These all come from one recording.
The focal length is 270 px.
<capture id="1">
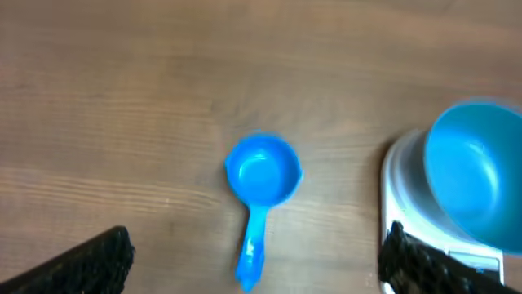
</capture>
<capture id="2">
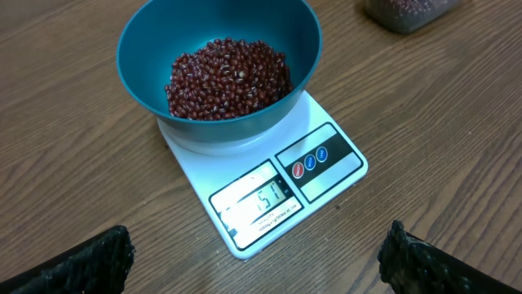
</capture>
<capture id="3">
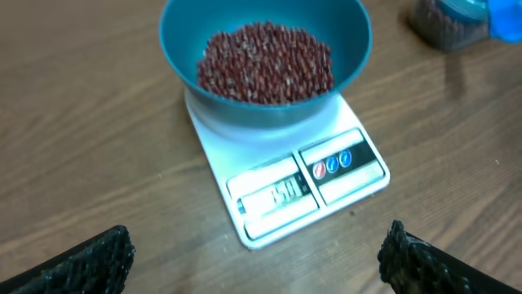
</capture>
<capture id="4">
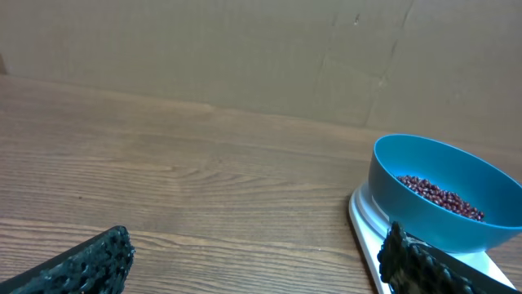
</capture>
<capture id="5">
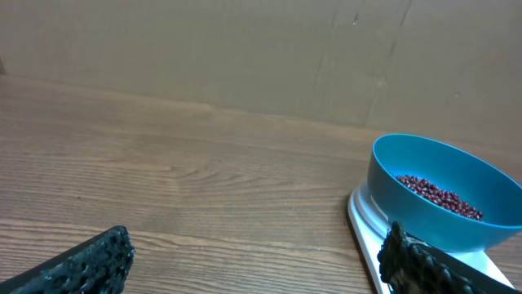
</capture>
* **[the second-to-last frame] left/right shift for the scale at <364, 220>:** Right by 12.6 cm.
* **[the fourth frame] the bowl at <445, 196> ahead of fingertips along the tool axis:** 21.5 cm.
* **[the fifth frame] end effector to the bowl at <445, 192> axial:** 22.2 cm.
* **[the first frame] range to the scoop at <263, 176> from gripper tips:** 26.4 cm.
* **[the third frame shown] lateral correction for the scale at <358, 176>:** Right by 9.0 cm.
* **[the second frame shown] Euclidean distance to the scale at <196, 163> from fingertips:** 17.0 cm.
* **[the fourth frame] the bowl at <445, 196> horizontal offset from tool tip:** Right by 24.4 cm.
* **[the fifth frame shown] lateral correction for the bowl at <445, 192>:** Right by 24.9 cm.
